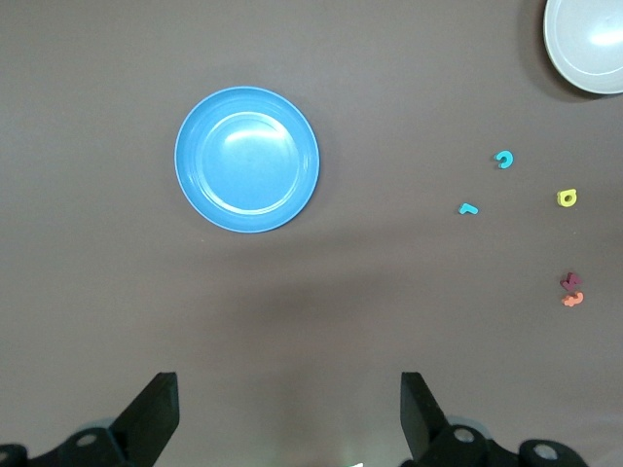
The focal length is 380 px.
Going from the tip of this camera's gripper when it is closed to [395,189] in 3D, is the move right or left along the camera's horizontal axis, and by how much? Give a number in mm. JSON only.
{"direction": "right", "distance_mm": 129}

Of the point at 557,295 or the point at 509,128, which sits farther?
the point at 557,295

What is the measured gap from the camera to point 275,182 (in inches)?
21.29

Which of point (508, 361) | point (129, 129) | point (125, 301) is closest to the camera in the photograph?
point (129, 129)

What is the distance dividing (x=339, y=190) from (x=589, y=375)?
1.727 ft

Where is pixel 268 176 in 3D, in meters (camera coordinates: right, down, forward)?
(-0.066, -0.087, 0.539)

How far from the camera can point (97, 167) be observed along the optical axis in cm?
53.4

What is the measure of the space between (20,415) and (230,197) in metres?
0.507

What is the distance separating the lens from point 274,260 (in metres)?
0.570

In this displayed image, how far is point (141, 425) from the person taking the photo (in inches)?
4.62

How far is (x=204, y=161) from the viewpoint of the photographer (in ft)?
1.740

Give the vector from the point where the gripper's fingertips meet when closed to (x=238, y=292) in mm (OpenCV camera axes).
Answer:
(-106, 22, 415)

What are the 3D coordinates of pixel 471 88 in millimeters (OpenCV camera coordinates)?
(220, -210, 526)

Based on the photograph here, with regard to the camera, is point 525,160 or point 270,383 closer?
point 525,160

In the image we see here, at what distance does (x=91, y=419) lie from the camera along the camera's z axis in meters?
0.621

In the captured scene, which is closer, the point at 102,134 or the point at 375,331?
the point at 102,134

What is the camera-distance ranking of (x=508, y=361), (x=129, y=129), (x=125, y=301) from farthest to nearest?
(x=508, y=361) → (x=125, y=301) → (x=129, y=129)

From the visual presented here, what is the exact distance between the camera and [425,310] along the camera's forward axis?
0.594 m

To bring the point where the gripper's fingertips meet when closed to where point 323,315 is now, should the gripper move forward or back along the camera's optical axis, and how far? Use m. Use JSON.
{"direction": "forward", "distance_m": 0.427}

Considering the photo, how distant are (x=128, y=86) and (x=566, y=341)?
2.544 ft

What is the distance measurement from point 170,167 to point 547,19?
0.549m

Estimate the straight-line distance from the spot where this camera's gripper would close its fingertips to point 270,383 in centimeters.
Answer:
48.7

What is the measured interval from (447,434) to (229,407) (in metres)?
0.590

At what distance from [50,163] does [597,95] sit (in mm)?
785

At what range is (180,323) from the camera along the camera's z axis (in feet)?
1.929

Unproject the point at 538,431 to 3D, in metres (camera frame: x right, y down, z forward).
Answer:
(0.389, 0.336, 0.648)

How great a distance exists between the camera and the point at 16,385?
60.3 cm
